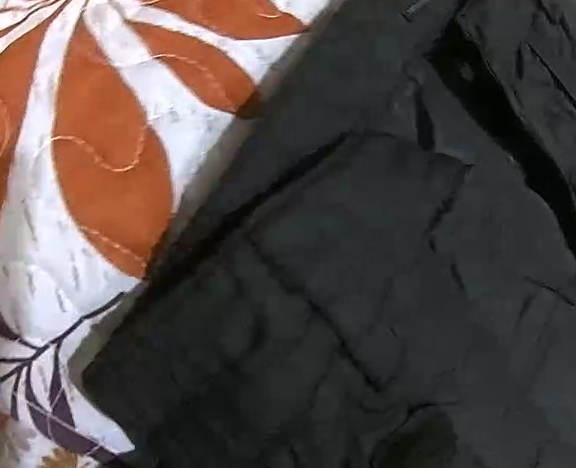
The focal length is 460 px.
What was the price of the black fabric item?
The price of the black fabric item cannot be determined from the photo.

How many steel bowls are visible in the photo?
There are zero steel bowls visible in the photo.

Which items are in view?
A black fabric item resembling a garment and a white quilted cloth with an orange and dark plant pattern are in view.

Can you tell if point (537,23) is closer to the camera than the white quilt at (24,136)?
nope

